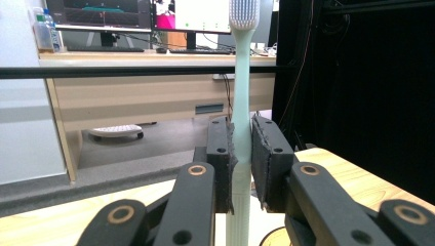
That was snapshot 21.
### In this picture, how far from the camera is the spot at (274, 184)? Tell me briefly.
Around 3.1 in.

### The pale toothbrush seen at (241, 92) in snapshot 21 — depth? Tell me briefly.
Its depth is about 3.8 in.

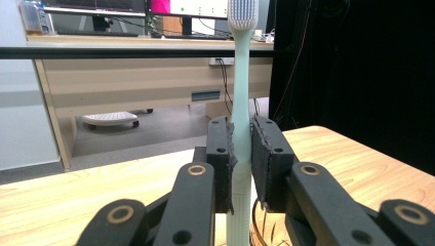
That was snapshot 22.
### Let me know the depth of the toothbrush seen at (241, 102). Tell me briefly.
3.8 in, roughly.

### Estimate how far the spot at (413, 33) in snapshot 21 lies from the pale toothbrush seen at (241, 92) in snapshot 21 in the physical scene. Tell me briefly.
About 52.2 in apart.

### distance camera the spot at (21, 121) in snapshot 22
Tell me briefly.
Its depth is about 43.8 in.

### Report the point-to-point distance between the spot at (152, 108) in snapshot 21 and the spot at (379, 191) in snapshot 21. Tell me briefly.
I get 48.8 in.

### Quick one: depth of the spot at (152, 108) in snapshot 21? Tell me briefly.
Around 55.3 in.

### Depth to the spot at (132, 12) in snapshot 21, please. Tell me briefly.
I'd say 59.4 in.

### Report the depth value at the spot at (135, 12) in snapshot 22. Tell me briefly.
It's roughly 59.7 in from the lens.

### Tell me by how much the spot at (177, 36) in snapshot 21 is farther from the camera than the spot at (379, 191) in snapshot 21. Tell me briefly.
I'd say 52.8 in.

